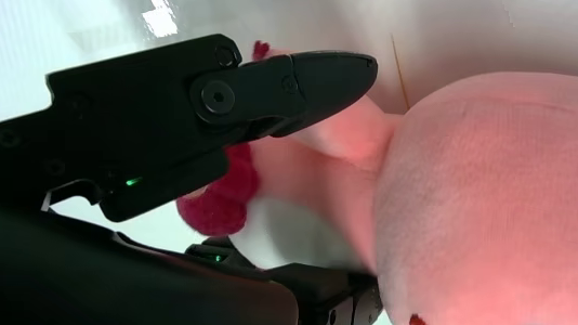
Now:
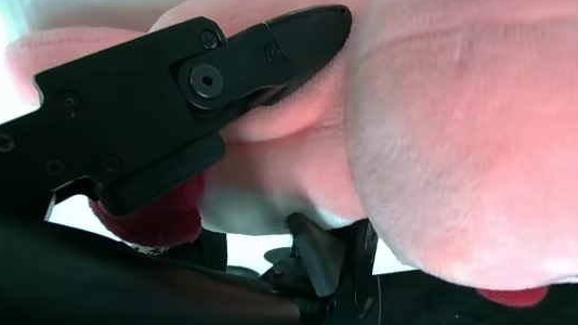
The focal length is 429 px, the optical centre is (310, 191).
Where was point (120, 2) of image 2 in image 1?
hidden
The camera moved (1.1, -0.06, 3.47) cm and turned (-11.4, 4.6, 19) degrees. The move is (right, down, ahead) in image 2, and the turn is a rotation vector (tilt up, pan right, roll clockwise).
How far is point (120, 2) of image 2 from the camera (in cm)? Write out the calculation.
Match in image 1: hidden, so can't triangulate
Estimated depth ~ 16.0 cm
